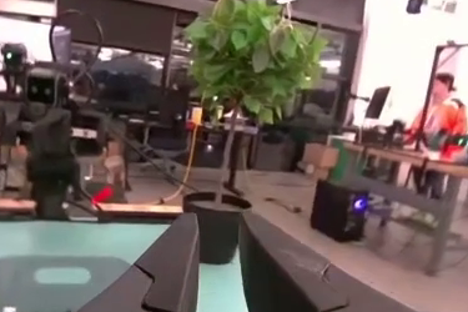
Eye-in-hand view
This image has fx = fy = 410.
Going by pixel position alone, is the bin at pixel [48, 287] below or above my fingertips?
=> The bin at pixel [48, 287] appears below the fingertips in the 2D image.
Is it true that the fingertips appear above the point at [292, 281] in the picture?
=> Yes.
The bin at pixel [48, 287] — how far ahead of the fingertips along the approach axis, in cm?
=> The forward distance from the fingertips along the tool axis to the bin at pixel [48, 287] is 26.5 cm.
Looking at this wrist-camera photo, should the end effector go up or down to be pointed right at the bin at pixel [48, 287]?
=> To be aimed dead at the bin at pixel [48, 287], I should move in my camera view down.
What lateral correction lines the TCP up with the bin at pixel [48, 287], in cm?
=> Taken left-right from the claw, the bin at pixel [48, 287] is located 16.2 cm to the left.
